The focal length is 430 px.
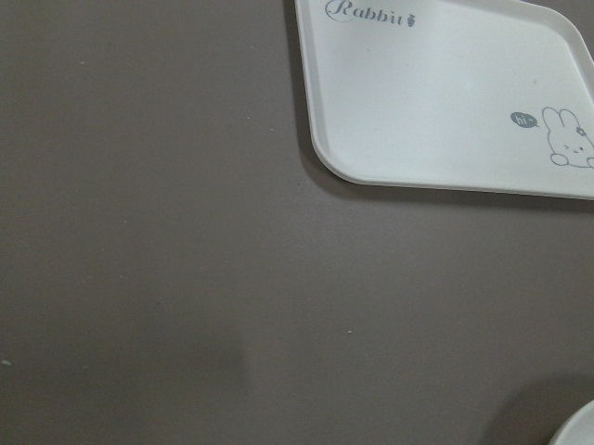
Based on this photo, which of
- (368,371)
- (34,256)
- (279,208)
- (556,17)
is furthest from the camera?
(556,17)

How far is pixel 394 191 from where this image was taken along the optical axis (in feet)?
1.003

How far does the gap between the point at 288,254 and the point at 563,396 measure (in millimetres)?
200

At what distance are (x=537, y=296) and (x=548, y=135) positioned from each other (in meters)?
0.156

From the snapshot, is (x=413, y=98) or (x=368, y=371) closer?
(x=368, y=371)

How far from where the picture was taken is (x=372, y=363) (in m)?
0.250

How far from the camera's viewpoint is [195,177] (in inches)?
10.50

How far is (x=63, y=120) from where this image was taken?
25.8cm

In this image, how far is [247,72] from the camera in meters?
0.312

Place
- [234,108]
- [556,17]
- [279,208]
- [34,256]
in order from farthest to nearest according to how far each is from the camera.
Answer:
[556,17] → [234,108] → [279,208] → [34,256]

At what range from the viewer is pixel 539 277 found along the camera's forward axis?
0.311m

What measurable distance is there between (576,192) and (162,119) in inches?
12.49

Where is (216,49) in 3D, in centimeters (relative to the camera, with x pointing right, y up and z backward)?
(-5.8, 12.7, -31.3)

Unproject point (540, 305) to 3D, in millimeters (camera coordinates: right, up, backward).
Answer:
(170, -56, -301)

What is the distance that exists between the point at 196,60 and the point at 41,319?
0.637 feet

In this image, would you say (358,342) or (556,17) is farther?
(556,17)

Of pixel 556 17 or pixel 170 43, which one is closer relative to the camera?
pixel 170 43

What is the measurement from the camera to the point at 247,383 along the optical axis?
22.7 cm

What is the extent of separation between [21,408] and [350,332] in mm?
169

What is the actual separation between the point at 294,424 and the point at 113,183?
168 millimetres

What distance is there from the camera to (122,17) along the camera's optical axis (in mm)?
301

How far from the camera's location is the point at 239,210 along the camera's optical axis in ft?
0.872

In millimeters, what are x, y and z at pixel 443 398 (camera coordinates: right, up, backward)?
(86, -102, -254)
